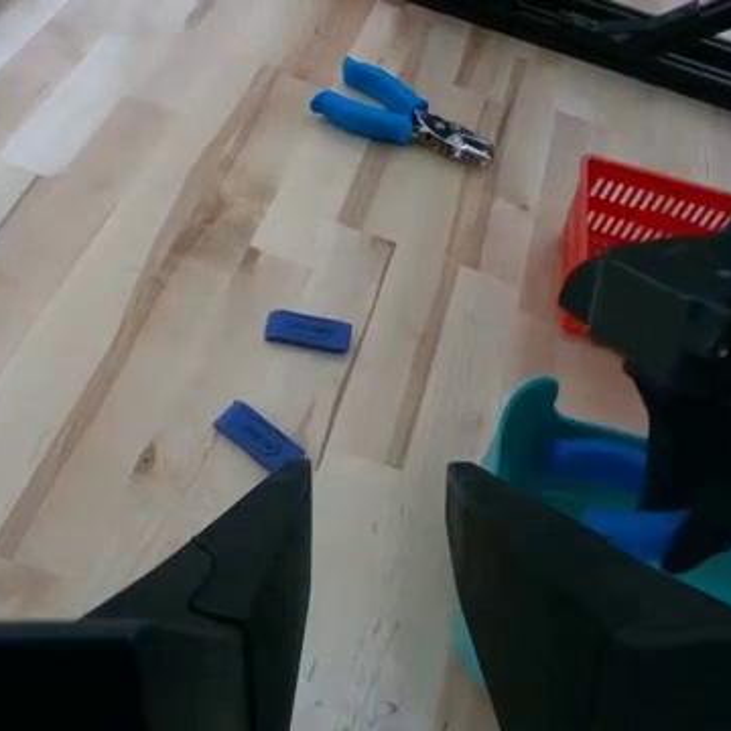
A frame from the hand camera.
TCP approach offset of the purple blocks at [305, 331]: 0.27 m
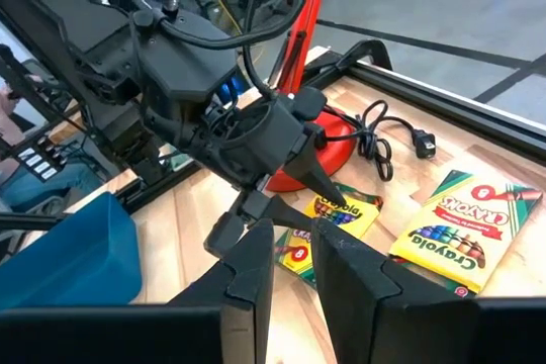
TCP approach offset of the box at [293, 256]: 0.18 m
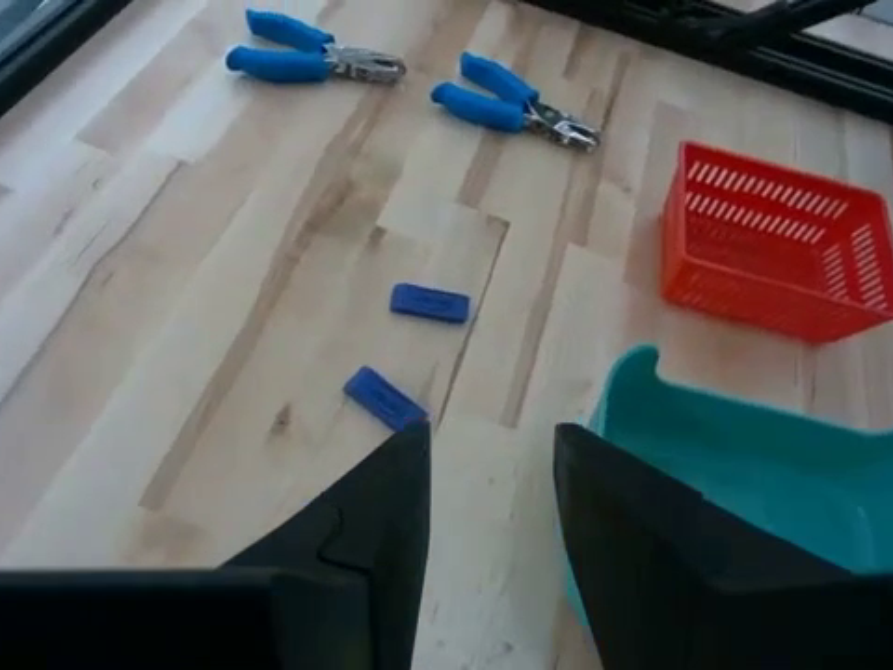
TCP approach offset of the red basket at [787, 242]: 0.36 m
